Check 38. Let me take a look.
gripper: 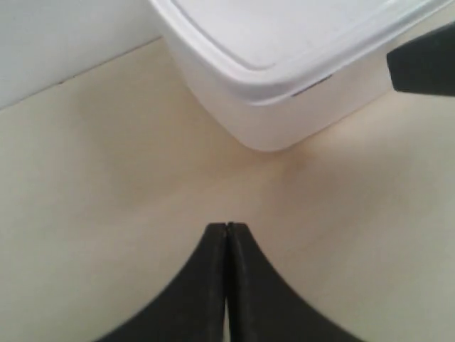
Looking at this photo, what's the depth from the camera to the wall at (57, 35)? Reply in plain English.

Measured from the camera, the wall at (57, 35) is 9.2 in away.

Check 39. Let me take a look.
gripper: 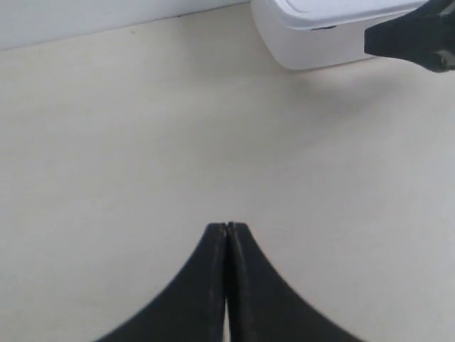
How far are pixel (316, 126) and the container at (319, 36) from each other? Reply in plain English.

The straight-line distance between pixel (316, 126) and the container at (319, 36) is 3.0 in.

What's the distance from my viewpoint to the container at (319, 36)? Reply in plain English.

The depth of the container at (319, 36) is 11.8 in.

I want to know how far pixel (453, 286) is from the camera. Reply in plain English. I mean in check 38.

Relative to the camera, pixel (453, 286) sits at a depth of 6.2 in.

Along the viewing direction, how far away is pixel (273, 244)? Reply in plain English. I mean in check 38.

Relative to the camera, pixel (273, 244) sits at a depth of 7.0 in.

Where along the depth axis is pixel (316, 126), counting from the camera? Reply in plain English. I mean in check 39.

Seen from the camera, pixel (316, 126) lies at a depth of 12.2 in.

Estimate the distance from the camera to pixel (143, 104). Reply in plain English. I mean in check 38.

Pixel (143, 104) has a depth from the camera of 9.5 in.

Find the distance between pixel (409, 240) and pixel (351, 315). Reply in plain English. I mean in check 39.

The direct distance between pixel (409, 240) and pixel (351, 315) works out to 2.8 in.

